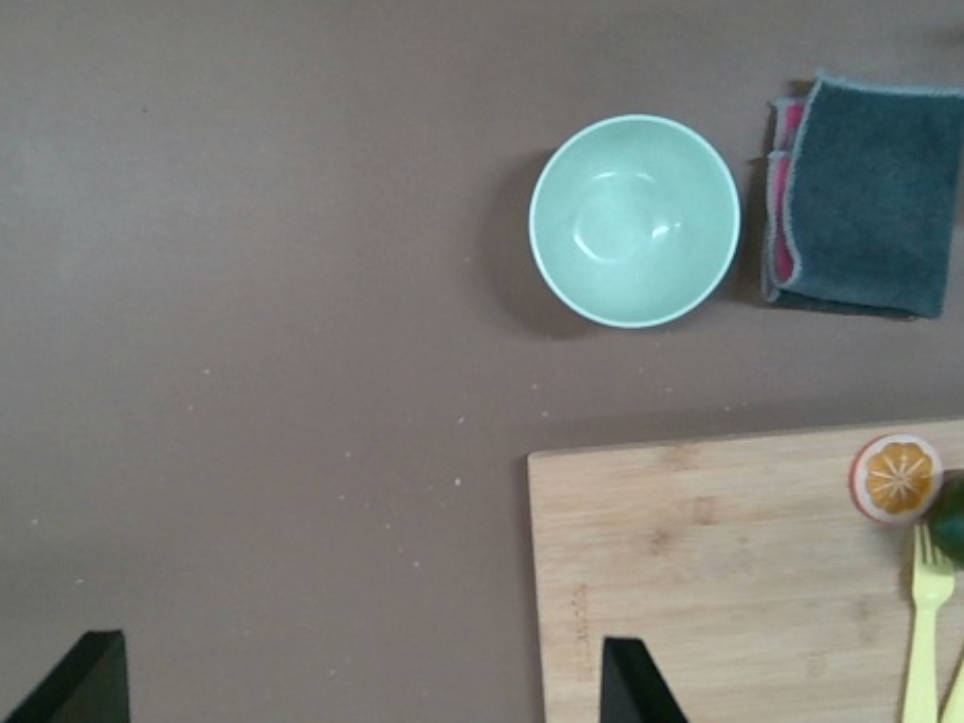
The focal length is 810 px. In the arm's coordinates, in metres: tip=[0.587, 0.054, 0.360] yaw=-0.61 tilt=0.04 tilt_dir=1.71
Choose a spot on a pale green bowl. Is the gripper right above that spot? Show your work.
Pale green bowl: pixel (634, 204)
Where the gripper would land: (417, 404)
Error right in the image ≈ 0.136 m
Error up in the image ≈ 0.126 m
Image right, in the arm's axes = (cos(yaw), sin(yaw)) = (cos(-0.61), sin(-0.61)) = (0.820, -0.573)
Image up, in the arm's axes = (-sin(yaw), cos(yaw)) = (0.573, 0.820)
Move = error right · image right + error up · image up = 0.136 · (0.820, -0.573) + 0.126 · (0.573, 0.820) = (0.184, 0.025) m
Target = tip + move = (0.587, 0.054) + (0.184, 0.025) = (0.771, 0.079) m
Length of the move = √(0.184² + 0.025²) = 0.186 m
Lined up (within 0.02 m)? 0.186 ≥ 0.02, so no
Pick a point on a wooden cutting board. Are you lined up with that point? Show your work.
Wooden cutting board: pixel (726, 551)
Where the gripper would land: (417, 404)
Error right in the image ≈ 0.200 m
Error up in the image ≈ -0.097 m
Image right, in the arm's axes = (cos(yaw), sin(yaw)) = (cos(-0.61), sin(-0.61)) = (0.820, -0.573)
Image up, in the arm's axes = (-sin(yaw), cos(yaw)) = (0.573, 0.820)
Move = error right · image right + error up · image up = 0.200 · (0.820, -0.573) + (-0.097) · (0.573, 0.820) = (0.108, -0.194) m
Target = tip + move = (0.587, 0.054) + (0.108, -0.194) = (0.695, -0.140) m
Length of the move = √(0.108² + (-0.194)²) = 0.222 m
Lined up (within 0.02 m)? 0.222 ≥ 0.02, so no
